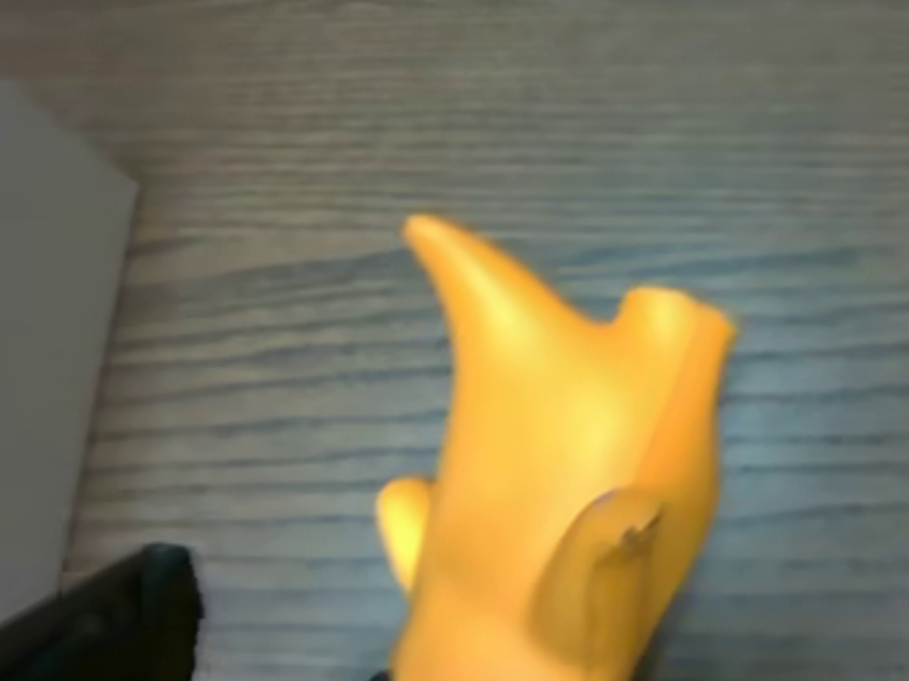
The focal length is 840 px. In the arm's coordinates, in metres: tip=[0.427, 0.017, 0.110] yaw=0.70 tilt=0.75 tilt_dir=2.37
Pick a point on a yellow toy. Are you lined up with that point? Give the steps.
Yellow toy: pixel (545, 542)
Where the gripper would land if lowered straight down: (575, 586)
Error right in the image ≈ -0.006 m
Error up in the image ≈ 0.008 m
Image right, in the arm's axes = (cos(yaw), sin(yaw)) = (cos(0.70), sin(0.70)) = (0.765, 0.644)
Image up, in the arm's axes = (-sin(yaw), cos(yaw)) = (-0.644, 0.765)
Move = error right * image right + error up * image up = -0.006 * (0.765, 0.644) + 0.008 * (-0.644, 0.765) = (-0.010, 0.002) m
Target = tip + move = (0.427, 0.017) + (-0.010, 0.002) = (0.417, 0.019) m
Length of the move = sqrt((-0.010)^2 + 0.002^2) = 0.010 m
Lined up (within 0.02 m)? 0.010 < 0.02, so yes
